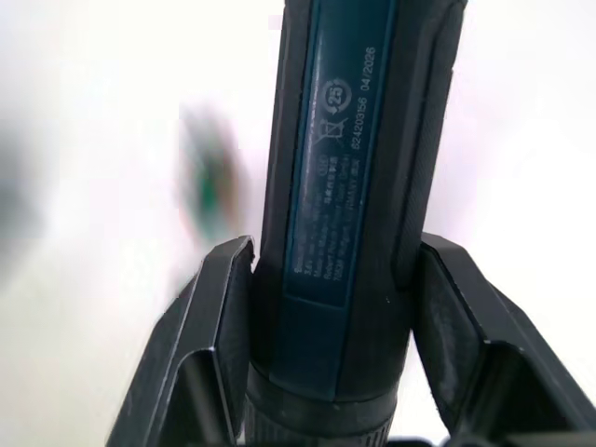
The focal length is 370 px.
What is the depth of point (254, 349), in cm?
8.4
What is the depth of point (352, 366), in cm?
7.7
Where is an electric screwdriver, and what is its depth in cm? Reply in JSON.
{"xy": [367, 64], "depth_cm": 6.4}
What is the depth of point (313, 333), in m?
0.076
